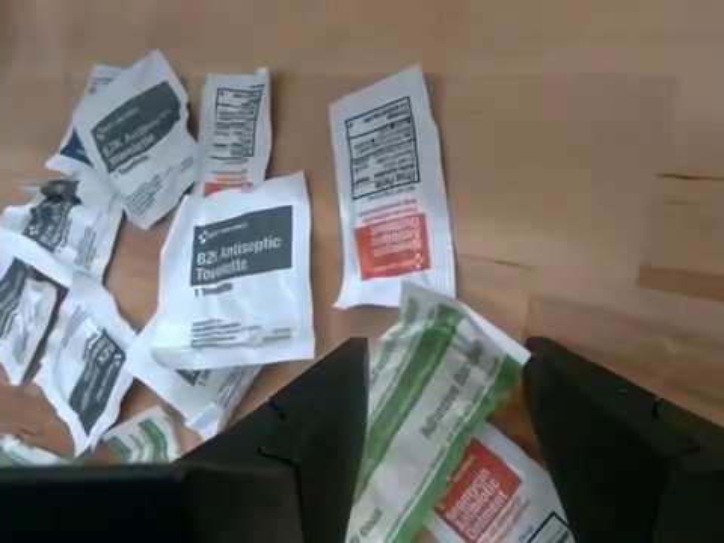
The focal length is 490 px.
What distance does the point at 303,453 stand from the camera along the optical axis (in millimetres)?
61

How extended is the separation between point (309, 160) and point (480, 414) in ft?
0.288

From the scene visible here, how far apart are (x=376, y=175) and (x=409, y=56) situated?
34 millimetres

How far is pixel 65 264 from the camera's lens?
0.209 metres

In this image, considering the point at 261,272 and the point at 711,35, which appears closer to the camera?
the point at 711,35

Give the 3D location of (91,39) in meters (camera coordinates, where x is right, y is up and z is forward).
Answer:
(-0.119, 0.102, 0.226)

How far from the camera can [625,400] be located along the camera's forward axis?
70mm

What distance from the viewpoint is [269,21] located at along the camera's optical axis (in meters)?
0.165

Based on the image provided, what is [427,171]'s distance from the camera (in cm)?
12.7

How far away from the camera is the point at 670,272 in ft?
0.308

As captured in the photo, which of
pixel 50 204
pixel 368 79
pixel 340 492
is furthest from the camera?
pixel 50 204

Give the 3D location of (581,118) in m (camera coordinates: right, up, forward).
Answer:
(0.050, 0.035, 0.107)

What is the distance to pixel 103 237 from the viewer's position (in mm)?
200

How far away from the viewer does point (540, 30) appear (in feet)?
0.373

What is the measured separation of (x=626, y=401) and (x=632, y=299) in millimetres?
35

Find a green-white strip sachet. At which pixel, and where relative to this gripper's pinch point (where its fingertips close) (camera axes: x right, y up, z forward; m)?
[429,398], offset (-0.004, -0.013, 0.012)

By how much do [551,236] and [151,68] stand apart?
16.3cm

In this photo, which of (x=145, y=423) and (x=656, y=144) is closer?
(x=656, y=144)
